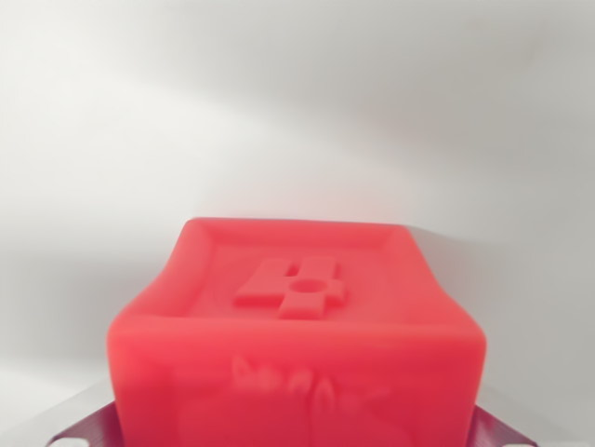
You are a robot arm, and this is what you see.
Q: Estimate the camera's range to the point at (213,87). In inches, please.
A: 4.2 inches
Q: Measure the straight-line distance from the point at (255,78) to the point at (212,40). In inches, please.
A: 0.5 inches
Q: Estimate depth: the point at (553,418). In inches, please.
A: 5.1 inches
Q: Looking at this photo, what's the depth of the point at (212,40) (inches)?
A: 4.1 inches
